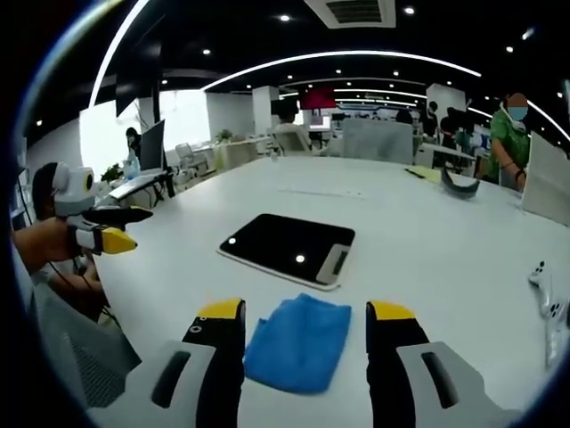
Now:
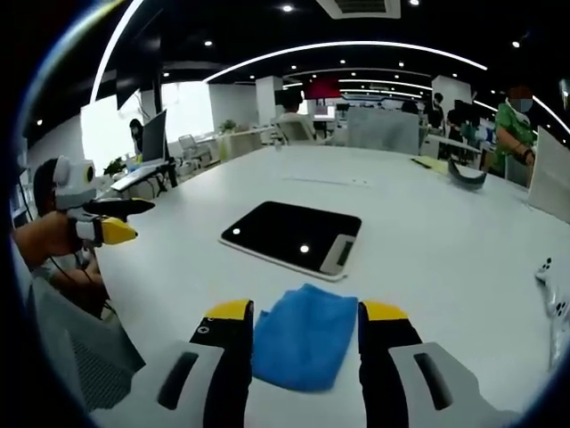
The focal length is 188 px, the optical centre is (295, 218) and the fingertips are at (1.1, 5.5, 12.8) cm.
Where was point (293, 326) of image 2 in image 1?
[290, 333]
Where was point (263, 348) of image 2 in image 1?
[260, 353]
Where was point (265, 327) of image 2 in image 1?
[263, 334]
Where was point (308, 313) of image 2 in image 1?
[304, 321]
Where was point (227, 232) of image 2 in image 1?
[225, 243]
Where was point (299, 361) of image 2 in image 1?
[296, 365]
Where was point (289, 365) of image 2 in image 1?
[285, 369]
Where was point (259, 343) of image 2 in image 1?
[257, 349]
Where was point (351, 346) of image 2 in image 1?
[345, 352]
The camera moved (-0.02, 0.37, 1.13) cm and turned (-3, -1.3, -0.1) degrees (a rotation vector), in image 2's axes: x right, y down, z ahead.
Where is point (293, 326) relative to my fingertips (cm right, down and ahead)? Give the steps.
Match in image 1: (290, 333)
Lens distortion: too large to triangulate
Depth ≈ 16.8 cm
Right of the camera ≈ -0.2 cm
Down from the camera ≈ 10.9 cm
From the fingertips = (right, down, depth) - fingertips = (-0.2, 10.9, 16.8) - (1.1, 5.5, 12.8) = (-1.3, 5.4, 4.0) cm
Is that point where the fingertips would close? no
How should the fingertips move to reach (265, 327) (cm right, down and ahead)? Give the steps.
Match in image 1: (263, 334)
Lens distortion: too large to triangulate
Depth ≈ 17.2 cm
Right of the camera ≈ -3.1 cm
Down from the camera ≈ 11.4 cm
From the fingertips = (right, down, depth) - fingertips = (-3.1, 11.4, 17.2) - (1.1, 5.5, 12.8) = (-4.2, 5.9, 4.4) cm
Is that point where the fingertips would close? no
